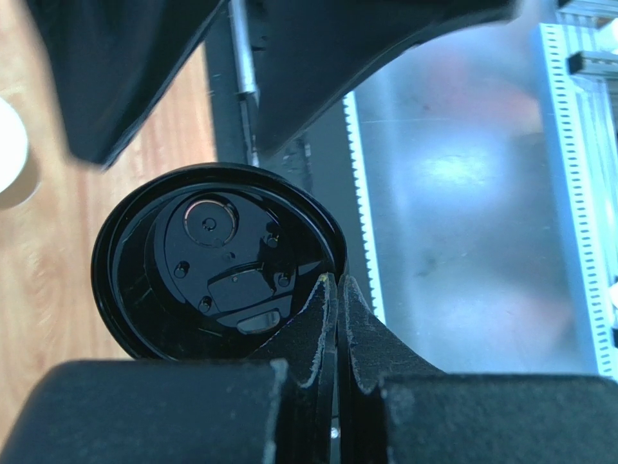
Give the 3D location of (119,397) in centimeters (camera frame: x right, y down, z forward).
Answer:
(-1.4, 1.3, 3.3)

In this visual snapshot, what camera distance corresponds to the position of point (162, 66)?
9.9 cm

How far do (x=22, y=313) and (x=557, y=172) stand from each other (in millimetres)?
675

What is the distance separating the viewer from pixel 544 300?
0.56 metres

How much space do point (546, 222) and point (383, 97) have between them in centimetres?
29.7

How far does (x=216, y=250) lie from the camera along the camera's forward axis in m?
0.15

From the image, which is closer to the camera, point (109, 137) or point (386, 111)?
point (109, 137)

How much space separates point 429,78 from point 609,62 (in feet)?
1.09

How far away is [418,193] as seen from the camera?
0.52 metres

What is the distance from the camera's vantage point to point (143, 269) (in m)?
0.15

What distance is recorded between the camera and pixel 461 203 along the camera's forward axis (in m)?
0.54

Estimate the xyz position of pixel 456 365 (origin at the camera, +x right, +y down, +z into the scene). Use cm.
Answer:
(18.4, 16.6, 50.6)

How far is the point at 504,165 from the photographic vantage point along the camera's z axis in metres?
0.56

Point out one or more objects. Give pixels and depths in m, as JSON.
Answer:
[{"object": "black lid", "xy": [212, 261], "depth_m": 0.155}]

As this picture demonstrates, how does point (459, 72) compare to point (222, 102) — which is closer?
point (222, 102)

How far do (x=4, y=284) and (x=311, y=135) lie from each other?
32.7 centimetres

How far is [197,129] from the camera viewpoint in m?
0.45

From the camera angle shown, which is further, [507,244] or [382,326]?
[507,244]
